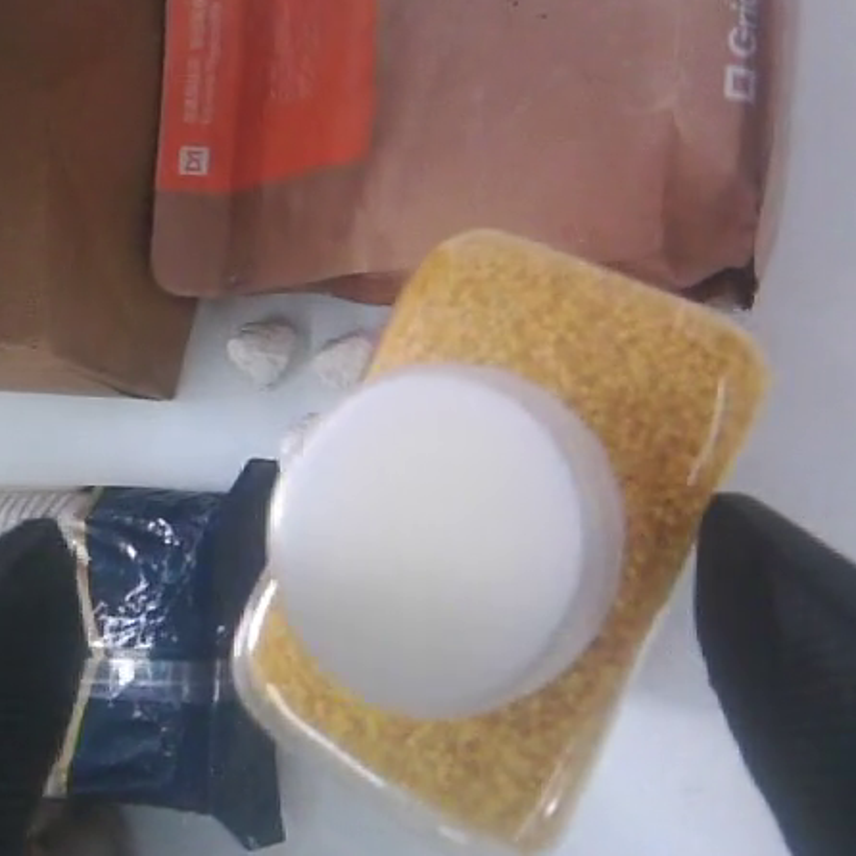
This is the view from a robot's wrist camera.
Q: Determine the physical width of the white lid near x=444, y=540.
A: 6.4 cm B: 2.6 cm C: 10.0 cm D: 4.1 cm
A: D
